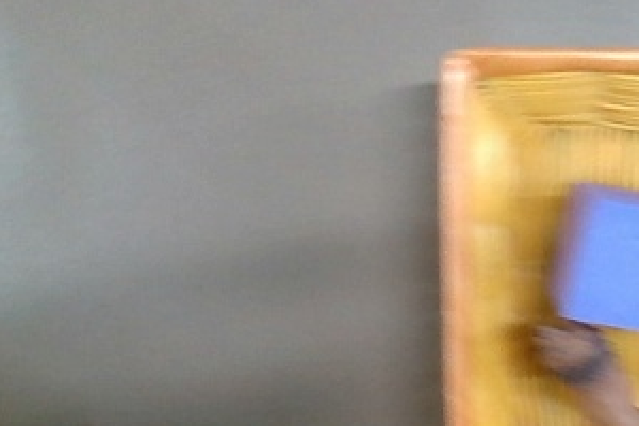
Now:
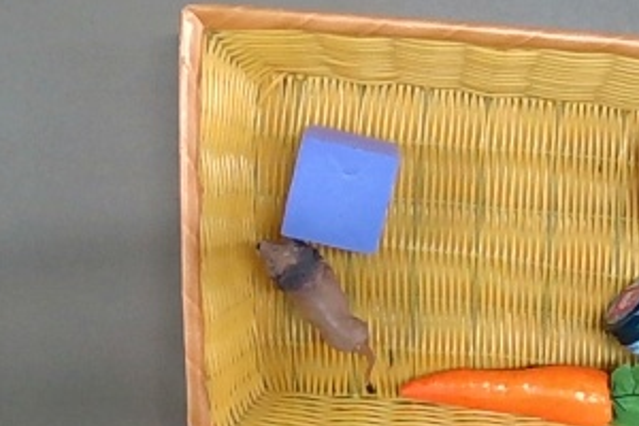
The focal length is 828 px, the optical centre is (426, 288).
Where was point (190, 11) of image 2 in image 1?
[458, 58]
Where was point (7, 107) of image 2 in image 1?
[219, 181]
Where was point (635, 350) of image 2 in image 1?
out of view
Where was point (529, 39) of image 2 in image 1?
out of view
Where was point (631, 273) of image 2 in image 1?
out of view
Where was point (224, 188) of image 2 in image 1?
[483, 262]
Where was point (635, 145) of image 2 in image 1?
out of view
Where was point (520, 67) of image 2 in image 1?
out of view
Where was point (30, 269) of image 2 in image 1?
[247, 364]
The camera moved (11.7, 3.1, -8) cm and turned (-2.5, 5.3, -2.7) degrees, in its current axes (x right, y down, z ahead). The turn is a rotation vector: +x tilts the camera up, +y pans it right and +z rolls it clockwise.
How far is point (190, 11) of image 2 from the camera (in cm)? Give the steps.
Match in image 1: (458, 58)
Lens distortion: small
With the camera's turn undone = (458, 58) rotated by (2.5, -5.3, 2.7) degrees = (393, 19)
Parallax in x = 393 - 190 = 203 px
Pixels from centre = 393 - 426 = -33 px
Depth = (focal length * move right - pixels from centre * move ahead) / parallax = (828 * 11.7 - (-33) * (-8)) / 203 = (9687.6 - 264) / 203 = 9423.6 / 203 = 46.4 cm
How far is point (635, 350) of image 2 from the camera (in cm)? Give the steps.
Match in image 1: out of view, so can't triangulate
Depth: about 54.2 cm
